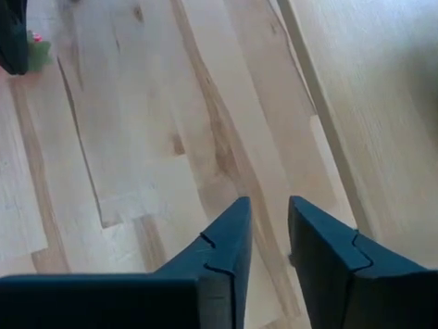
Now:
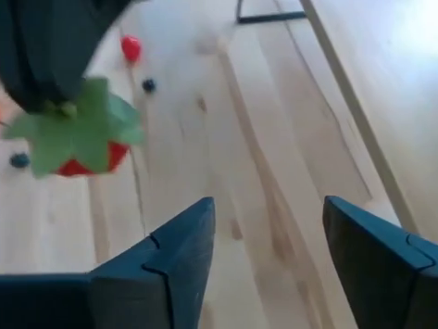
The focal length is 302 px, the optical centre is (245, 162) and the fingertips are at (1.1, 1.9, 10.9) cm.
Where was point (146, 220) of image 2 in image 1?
[84, 139]
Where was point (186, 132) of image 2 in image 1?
[121, 43]
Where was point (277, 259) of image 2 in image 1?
[220, 173]
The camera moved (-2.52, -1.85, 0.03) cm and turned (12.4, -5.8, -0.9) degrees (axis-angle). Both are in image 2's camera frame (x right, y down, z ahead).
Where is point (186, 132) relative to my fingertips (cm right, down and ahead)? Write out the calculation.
Same point in image 1: (121, 43)
Lens distortion: small
Without the rotation = (121, 43) rotated by (-12.4, 5.8, 0.9) degrees = (163, 115)
Parallax in x = 163 − 186 = -23 px
Pixels from centre = 163 − 245 = -82 px
Depth = (focal length × move right − pixels from centre × move ahead) ÷ parallax = (302 × (-2.52) − (-82) × 0.03) ÷ (-23) = (-761.04 − (-2.46)) ÷ (-23) = -758.58 ÷ (-23) = 33.0 cm
Right of the camera = (x − centre x) × depth ÷ focal length = (186 − 245) × 33.0 ÷ 302 = -6.4 cm
Down from the camera = (y − centre y) × depth ÷ focal length = (132 − 162) × 33.0 ÷ 302 = -3.3 cm
From the fingertips = (right, down, depth) − fingertips = (-6.4, -3.3, 33.0) − (1.1, 1.9, 10.9) = (-7.5, -5.2, 22.1) cm
Would closing now pinch that exact spot? no
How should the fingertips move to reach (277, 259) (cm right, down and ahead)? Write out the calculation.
Same point in image 1: (220, 173)
Lens distortion: small
Without the rotation = (220, 173) rotated by (-12.4, 5.8, 0.9) degrees = (250, 240)
Parallax in x = 250 − 277 = -27 px
Pixels from centre = 250 − 245 = 5 px
Depth = (focal length × move right − pixels from centre × move ahead) ÷ parallax = (302 × (-2.52) − 5 × 0.03) ÷ (-27) = (-761.04 − 0.15) ÷ (-27) = -761.19 ÷ (-27) = 28.2 cm
Right of the camera = (x − centre x) × depth ÷ focal length = (277 − 245) × 28.2 ÷ 302 = 3.0 cm
Down from the camera = (y − centre y) × depth ÷ focal length = (259 − 162) × 28.2 ÷ 302 = 9.1 cm
From the fingertips = (right, down, depth) − fingertips = (3.0, 9.1, 28.2) − (1.1, 1.9, 10.9) = (1.9, 7.2, 17.3) cm
Would closing now pinch that exact spot? no
